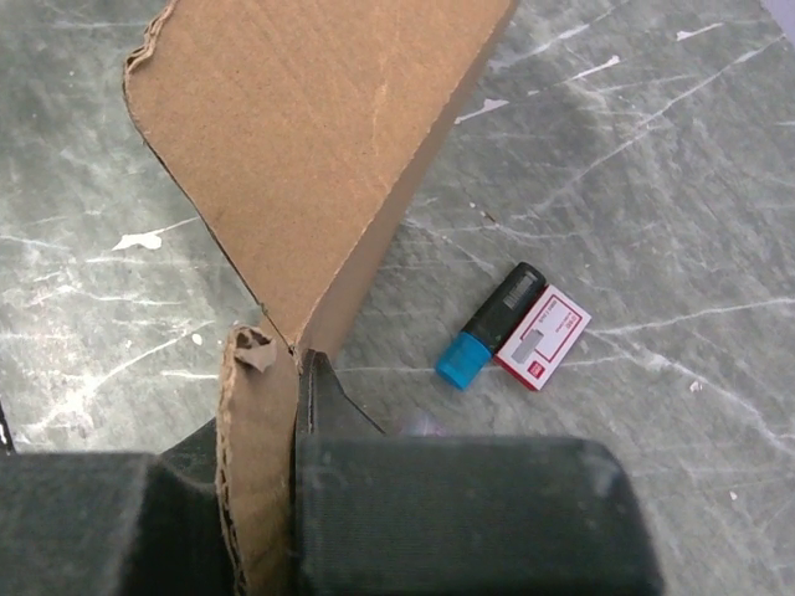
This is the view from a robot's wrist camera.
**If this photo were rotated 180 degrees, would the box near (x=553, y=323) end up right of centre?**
no

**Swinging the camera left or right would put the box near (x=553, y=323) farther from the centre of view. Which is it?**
left

